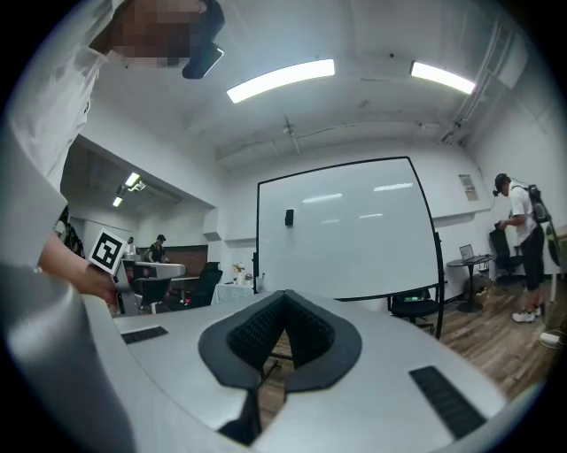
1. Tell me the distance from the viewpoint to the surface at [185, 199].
The depth of the surface at [185, 199] is 343.9 centimetres.
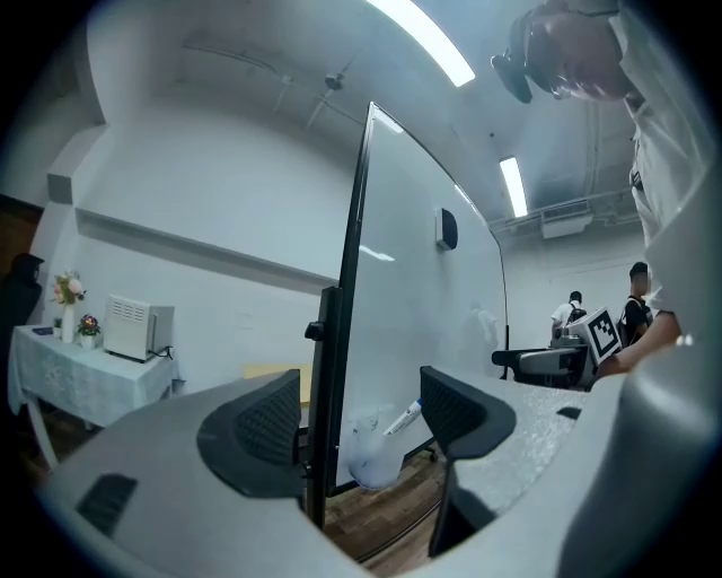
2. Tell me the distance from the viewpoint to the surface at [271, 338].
The depth of the surface at [271, 338] is 123.3 centimetres.
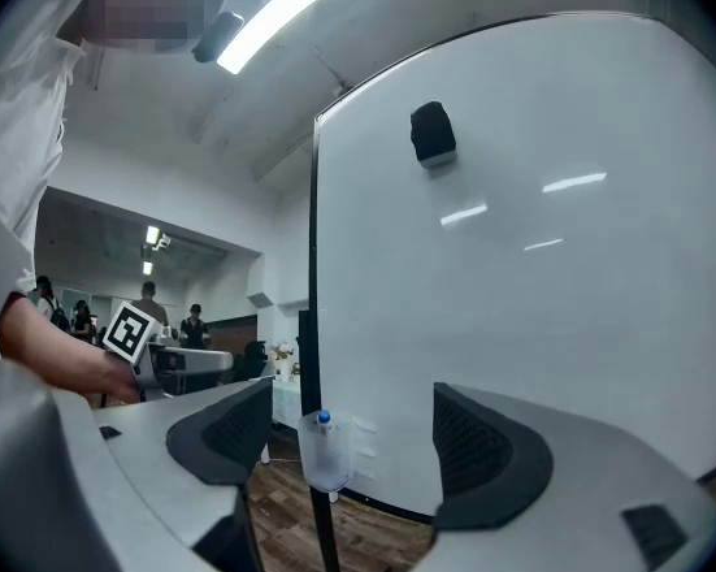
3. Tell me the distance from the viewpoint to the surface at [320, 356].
The depth of the surface at [320, 356] is 30.8 centimetres.
